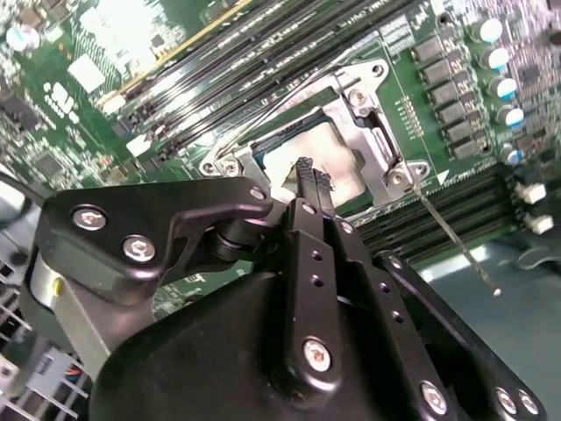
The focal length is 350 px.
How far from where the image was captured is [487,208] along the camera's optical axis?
0.18 m

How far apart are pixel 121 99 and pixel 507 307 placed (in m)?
0.20

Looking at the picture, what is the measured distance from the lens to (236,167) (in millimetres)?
176

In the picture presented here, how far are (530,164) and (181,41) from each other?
17.6cm

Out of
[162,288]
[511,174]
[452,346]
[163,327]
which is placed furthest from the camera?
[162,288]

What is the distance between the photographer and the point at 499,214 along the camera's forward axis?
0.18m

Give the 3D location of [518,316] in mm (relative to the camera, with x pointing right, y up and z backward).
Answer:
(113, -51, -162)

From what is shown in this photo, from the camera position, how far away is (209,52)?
15.0 cm

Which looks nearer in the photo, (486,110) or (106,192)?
(106,192)

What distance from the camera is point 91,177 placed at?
0.19m

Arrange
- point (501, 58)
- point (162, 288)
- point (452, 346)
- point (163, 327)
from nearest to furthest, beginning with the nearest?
1. point (163, 327)
2. point (452, 346)
3. point (501, 58)
4. point (162, 288)

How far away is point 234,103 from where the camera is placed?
0.531 feet

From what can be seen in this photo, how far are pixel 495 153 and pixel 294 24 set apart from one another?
0.12 meters

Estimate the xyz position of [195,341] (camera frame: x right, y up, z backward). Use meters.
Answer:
(-0.015, -0.024, -0.062)

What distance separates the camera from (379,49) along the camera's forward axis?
15.0cm

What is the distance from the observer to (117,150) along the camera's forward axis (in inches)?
7.04

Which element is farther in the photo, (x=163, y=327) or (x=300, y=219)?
(x=300, y=219)

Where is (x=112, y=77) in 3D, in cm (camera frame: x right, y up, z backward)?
(-7.7, 6.1, -16.0)

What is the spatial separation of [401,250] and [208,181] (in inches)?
5.39

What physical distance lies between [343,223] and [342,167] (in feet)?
0.17

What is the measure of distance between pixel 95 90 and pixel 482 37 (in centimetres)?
17.2

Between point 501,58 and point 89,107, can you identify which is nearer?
point 501,58

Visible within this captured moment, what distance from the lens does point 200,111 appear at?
164 millimetres
